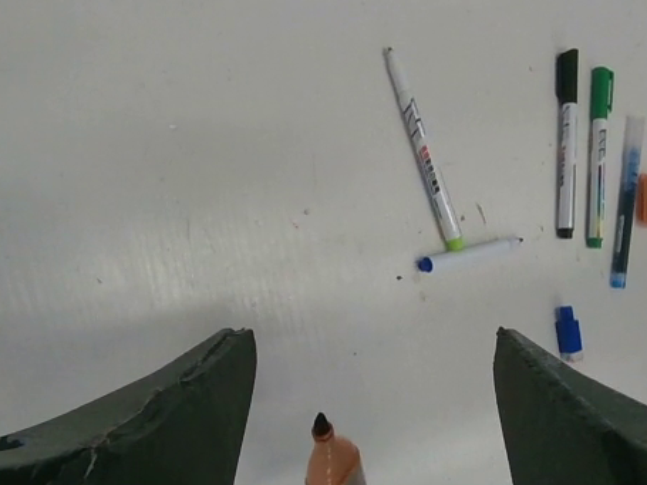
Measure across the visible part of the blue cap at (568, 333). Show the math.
Actual size ≈ 4.0 cm
Edges: (564, 306), (572, 361)
Apparent size = sqrt((572 - 564)^2 + (361 - 306)^2) = 56 px
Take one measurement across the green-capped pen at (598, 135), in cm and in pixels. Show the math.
Actual size ≈ 13.8 cm
Edges: (591, 246), (603, 67)
Apparent size = sqrt((603 - 591)^2 + (246 - 67)^2) = 179 px
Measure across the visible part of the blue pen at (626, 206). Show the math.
Actual size ≈ 14.4 cm
Edges: (618, 288), (635, 117)
Apparent size = sqrt((635 - 618)^2 + (288 - 117)^2) = 172 px
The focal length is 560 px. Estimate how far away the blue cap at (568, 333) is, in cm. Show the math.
Distance from the camera = focal length * actual size / apparent size = 560 * 4.0 / 56 = 40.0 cm
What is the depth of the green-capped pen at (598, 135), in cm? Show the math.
Distance from the camera = focal length * actual size / apparent size = 560 * 13.8 / 179 = 43.2 cm
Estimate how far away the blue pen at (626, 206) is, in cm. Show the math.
Distance from the camera = focal length * actual size / apparent size = 560 * 14.4 / 172 = 46.9 cm
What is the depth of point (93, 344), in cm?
25.9
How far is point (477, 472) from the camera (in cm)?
36.9
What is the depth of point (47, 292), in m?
0.25
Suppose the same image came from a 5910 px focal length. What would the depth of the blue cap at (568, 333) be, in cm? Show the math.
Distance from the camera = focal length * actual size / apparent size = 5910 * 4.0 / 56 = 422.1 cm
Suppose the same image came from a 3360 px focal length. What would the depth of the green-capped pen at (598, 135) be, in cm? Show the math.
Distance from the camera = focal length * actual size / apparent size = 3360 * 13.8 / 179 = 259.0 cm
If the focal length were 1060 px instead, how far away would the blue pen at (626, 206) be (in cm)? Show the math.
Distance from the camera = focal length * actual size / apparent size = 1060 * 14.4 / 172 = 88.7 cm
